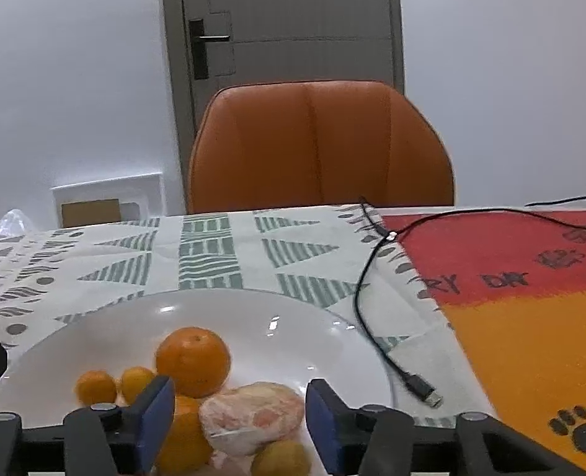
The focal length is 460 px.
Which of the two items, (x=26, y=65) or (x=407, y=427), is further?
(x=26, y=65)

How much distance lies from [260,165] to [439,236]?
1.273 ft

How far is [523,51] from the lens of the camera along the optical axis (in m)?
0.93

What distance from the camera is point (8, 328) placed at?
32.3 centimetres

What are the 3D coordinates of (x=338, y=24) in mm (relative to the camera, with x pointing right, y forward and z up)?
(190, 1624, 811)

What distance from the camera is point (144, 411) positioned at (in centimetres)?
9.6

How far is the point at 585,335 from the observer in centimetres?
30.5

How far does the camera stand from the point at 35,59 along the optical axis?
150.5 cm

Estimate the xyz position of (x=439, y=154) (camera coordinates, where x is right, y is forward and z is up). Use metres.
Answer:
(0.269, 0.807, 0.155)

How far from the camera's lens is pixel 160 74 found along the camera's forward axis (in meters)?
1.60

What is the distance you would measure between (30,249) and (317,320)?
0.41 meters

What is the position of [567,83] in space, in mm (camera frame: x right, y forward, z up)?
(572, 794, 325)

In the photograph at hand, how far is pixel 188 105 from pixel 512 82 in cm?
114.0

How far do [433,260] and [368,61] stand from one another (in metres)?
1.44

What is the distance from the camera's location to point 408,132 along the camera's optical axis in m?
0.82

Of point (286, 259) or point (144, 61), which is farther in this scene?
point (144, 61)

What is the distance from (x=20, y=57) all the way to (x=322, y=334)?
1807 mm

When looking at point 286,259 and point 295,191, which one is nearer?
point 286,259

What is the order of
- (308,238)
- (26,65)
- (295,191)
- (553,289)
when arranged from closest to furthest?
(553,289)
(308,238)
(295,191)
(26,65)

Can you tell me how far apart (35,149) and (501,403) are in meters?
1.85

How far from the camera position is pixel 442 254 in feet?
1.49

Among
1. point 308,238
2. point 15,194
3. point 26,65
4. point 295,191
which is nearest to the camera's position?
point 308,238

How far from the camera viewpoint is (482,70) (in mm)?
1137
